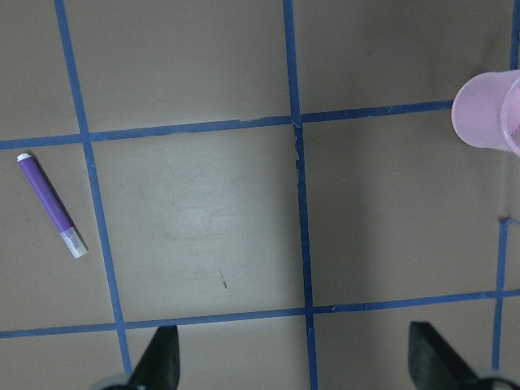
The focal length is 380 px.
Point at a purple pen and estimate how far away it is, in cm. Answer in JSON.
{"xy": [28, 164], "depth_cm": 42.4}
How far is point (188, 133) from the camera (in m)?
0.429
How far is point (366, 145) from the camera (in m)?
0.432
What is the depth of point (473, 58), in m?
0.410
